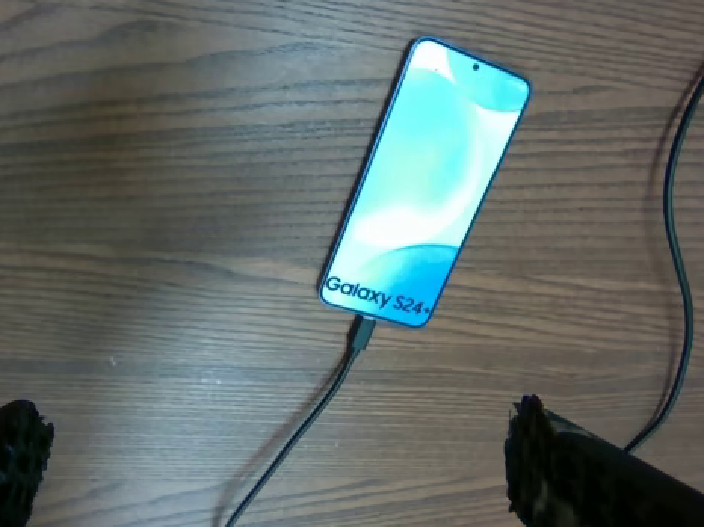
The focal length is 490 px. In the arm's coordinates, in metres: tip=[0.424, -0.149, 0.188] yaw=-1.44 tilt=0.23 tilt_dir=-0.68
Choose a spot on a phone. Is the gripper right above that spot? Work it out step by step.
Phone: at (458, 101)
Going straight down, the gripper lands at: (226, 213)
Gap right in the picture ≈ 0.130 m
Gap up in the picture ≈ 0.063 m
Picture right, in the arm's axes = (cos(yaw), sin(yaw)) = (cos(-1.44), sin(-1.44)) = (0.130, -0.991)
Picture up, in the arm's axes = (-sin(yaw), cos(yaw)) = (0.991, 0.130)
Move = gap right × picture right + gap up × picture up = 0.130 × (0.130, -0.991) + 0.063 × (0.991, 0.130) = (0.079, -0.121) m
Goal = tip + move = (0.424, -0.149) + (0.079, -0.121) = (0.503, -0.270) m
Length of the move = √(0.079² + (-0.121)²) = 0.145 m
Lined up (within 0.02 m)? 0.145 ≥ 0.02, so no
